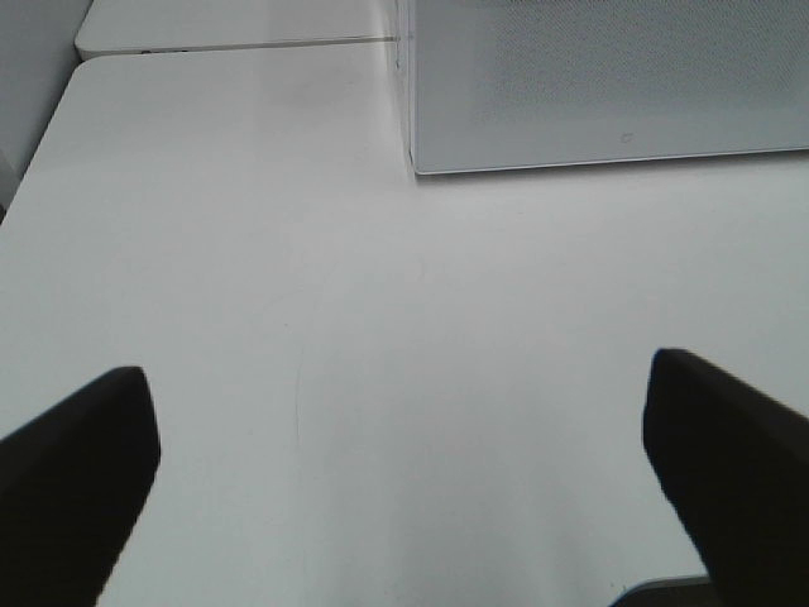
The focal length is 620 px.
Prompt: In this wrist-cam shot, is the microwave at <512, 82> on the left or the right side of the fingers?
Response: The answer is right.

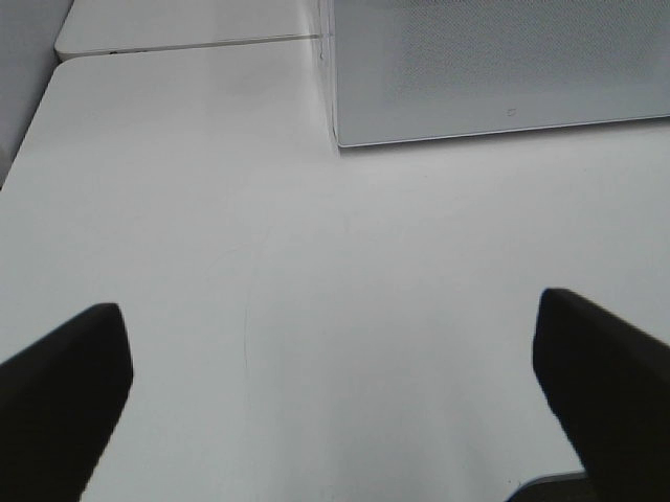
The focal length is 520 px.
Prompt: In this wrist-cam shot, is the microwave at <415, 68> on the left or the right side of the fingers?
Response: The answer is right.

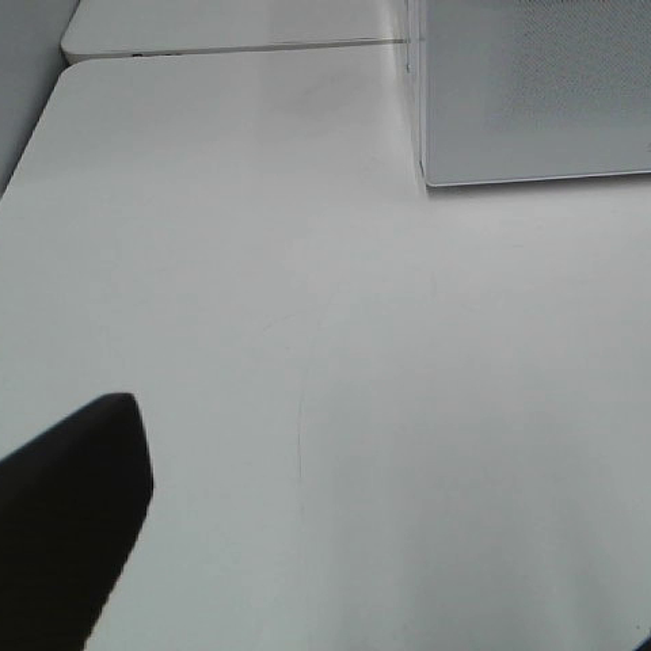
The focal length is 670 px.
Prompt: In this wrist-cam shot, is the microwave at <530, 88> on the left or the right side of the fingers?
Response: The answer is right.

